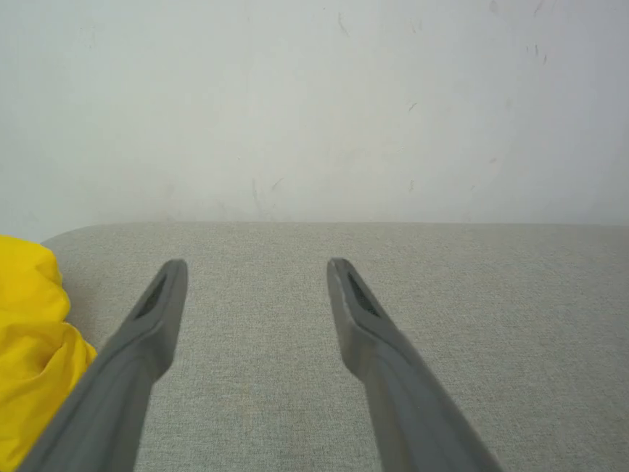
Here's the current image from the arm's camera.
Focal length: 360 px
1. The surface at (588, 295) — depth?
Roughly 37cm from the viewpoint.
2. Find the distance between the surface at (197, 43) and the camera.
Depth: 46cm.
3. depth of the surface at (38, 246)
About 28cm.
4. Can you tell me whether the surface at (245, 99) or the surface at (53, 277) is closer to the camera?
The nearer one is the surface at (53, 277).
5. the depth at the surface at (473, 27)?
The depth is 50cm.
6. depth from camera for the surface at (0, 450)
It's about 18cm away.
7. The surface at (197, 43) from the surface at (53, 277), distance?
Estimated: 36cm.
